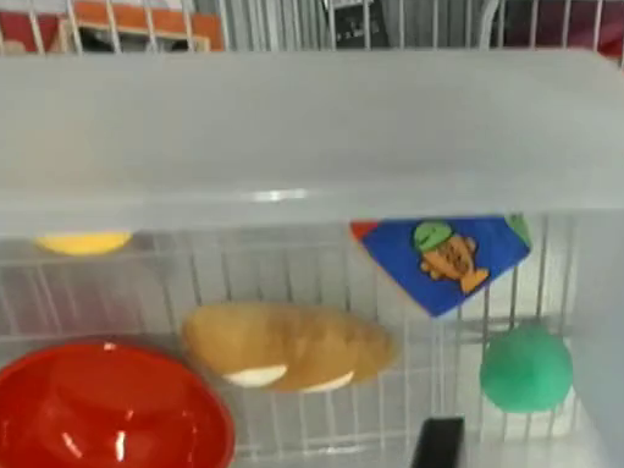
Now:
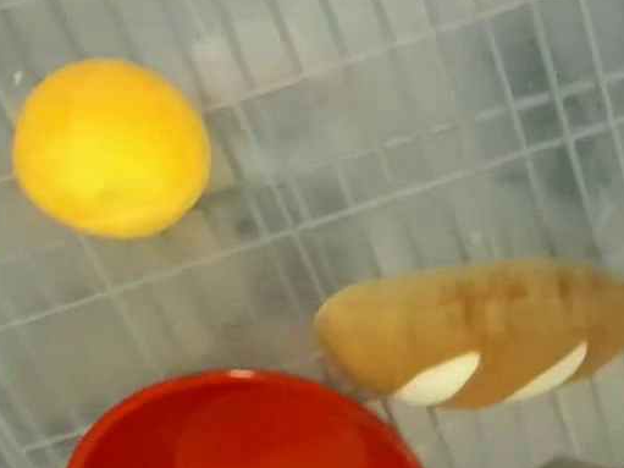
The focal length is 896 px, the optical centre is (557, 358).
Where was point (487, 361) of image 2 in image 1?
[291, 371]
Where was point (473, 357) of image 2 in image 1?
[282, 367]
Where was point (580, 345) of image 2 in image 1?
[350, 372]
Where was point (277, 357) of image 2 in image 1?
[143, 324]
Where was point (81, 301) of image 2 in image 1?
[9, 262]
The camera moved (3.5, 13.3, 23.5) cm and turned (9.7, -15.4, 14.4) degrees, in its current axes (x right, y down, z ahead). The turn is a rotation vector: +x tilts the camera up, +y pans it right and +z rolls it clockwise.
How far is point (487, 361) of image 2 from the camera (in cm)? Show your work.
Same point in image 1: (291, 371)
Lens distortion: small
With the camera's turn undone = (291, 371) rotated by (-9.7, 15.4, -14.4) degrees = (565, 555)
Parallax in y = 555 - 361 = 194 px
Pixels from centre = 555 - 358 = 197 px
Depth = (focal length × move down - pixels from centre × move ahead) / parallax = (896 × 13.3 - 197 × 23.5) / 194 = (11916.8 - 4629.5) / 194 = 7287.3 / 194 = 37.6 cm
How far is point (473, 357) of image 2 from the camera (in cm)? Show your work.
Same point in image 1: (282, 367)
Lens distortion: small
With the camera's turn undone = (282, 367) rotated by (-9.7, 15.4, -14.4) degrees = (555, 553)
Parallax in y = 553 - 357 = 196 px
Pixels from centre = 553 - 358 = 195 px
Depth = (focal length × move down - pixels from centre × move ahead) / parallax = (896 × 13.3 - 195 × 23.5) / 196 = (11916.8 - 4582.5) / 196 = 7334.3 / 196 = 37.4 cm
